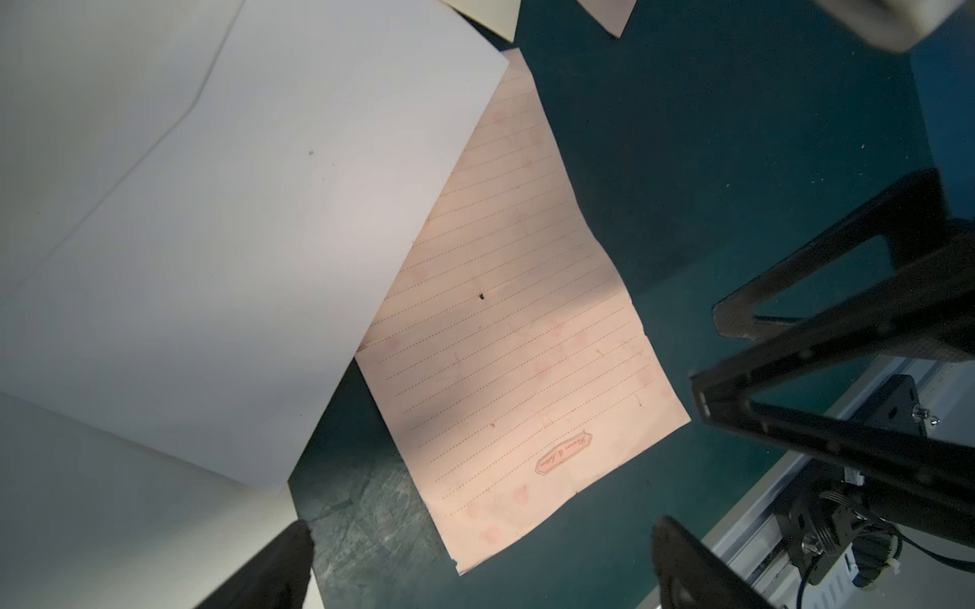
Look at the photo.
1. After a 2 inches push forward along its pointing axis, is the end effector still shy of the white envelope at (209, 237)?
Yes
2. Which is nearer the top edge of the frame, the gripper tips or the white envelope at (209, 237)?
The white envelope at (209, 237)
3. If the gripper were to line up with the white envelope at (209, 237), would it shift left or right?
Left
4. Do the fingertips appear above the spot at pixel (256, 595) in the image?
Yes
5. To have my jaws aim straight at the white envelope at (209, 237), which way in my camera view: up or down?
Up
